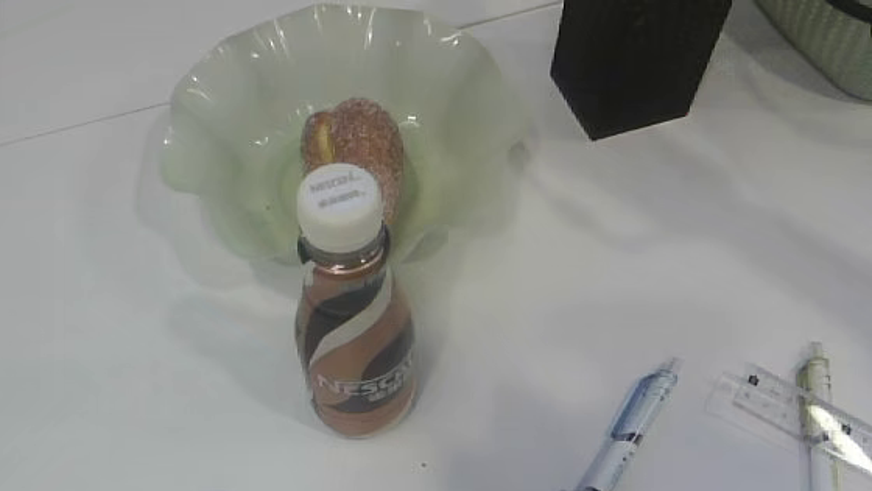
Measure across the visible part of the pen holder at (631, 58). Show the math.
True size ≈ 9.8 cm
Opposite edges: (552, 70), (704, 70)
Size in the image = 704 - 552 = 152 px
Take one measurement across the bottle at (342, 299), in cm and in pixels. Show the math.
True size ≈ 4.7 cm
Opposite edges: (301, 301), (405, 298)
Size in the image = √((405 - 301)² + (301 - 298)²) = 104 px
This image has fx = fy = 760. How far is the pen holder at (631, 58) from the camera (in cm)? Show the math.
Distance = focal length · true size / size in the image = 760 · 9.8 / 152 = 49.0 cm
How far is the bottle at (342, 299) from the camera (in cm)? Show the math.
Distance = focal length · true size / size in the image = 760 · 4.7 / 104 = 34.3 cm
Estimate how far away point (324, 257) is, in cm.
29.4
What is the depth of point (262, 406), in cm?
42.0
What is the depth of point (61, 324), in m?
0.45
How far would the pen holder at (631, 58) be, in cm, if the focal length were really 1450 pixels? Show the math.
Distance = focal length · true size / size in the image = 1450 · 9.8 / 152 = 93.5 cm
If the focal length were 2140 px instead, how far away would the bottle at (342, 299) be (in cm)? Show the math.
Distance = focal length · true size / size in the image = 2140 · 4.7 / 104 = 96.7 cm
